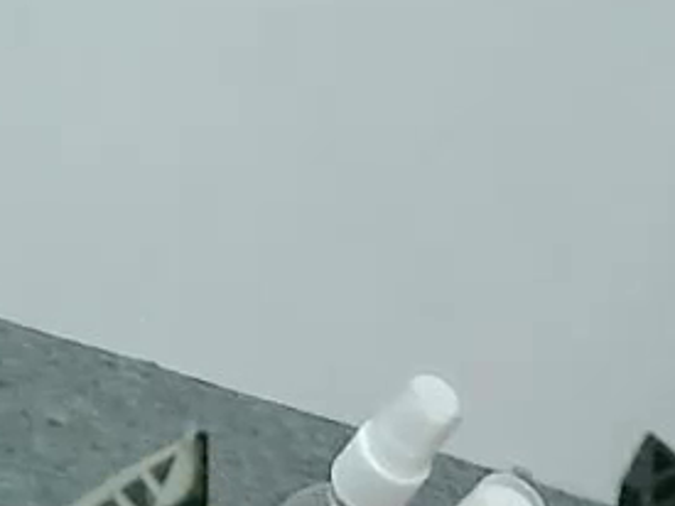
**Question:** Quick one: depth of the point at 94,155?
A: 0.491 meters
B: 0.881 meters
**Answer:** A

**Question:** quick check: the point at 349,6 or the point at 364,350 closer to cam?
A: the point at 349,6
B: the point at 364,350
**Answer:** A

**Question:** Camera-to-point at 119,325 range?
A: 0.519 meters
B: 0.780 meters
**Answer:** A

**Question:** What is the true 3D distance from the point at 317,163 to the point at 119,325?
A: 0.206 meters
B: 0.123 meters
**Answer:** B

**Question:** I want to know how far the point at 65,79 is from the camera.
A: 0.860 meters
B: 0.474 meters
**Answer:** B

